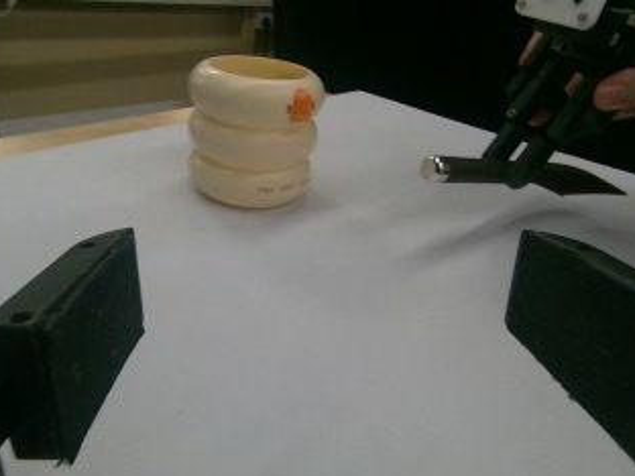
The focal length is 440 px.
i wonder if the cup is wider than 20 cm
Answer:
No
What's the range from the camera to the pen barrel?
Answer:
Roughly 29.5 cm.
